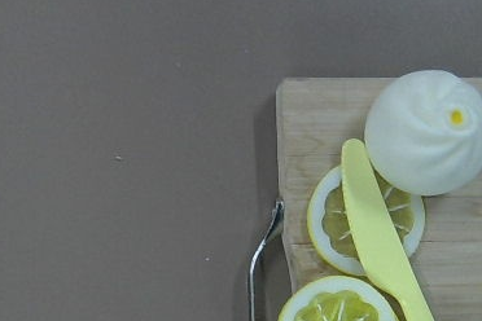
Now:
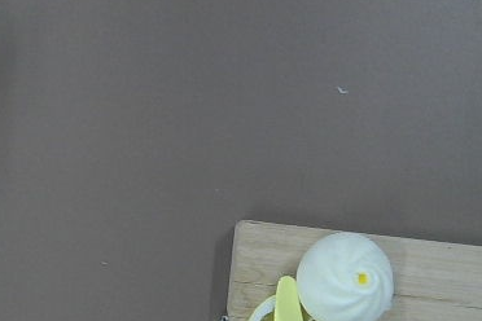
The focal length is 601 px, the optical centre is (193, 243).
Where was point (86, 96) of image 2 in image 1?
out of view
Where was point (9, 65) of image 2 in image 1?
out of view
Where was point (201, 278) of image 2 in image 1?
[243, 162]
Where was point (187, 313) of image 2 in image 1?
[231, 206]
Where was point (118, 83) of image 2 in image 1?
out of view
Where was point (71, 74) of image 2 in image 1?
out of view
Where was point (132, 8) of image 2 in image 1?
out of view
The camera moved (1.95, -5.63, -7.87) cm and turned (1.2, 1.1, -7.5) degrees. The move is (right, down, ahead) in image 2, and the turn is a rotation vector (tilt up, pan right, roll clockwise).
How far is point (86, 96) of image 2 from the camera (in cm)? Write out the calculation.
In image 1: out of view, so can't triangulate
Depth by eye ≈ 40.1 cm
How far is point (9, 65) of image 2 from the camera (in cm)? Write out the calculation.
In image 1: out of view, so can't triangulate
Depth by eye ≈ 39.9 cm
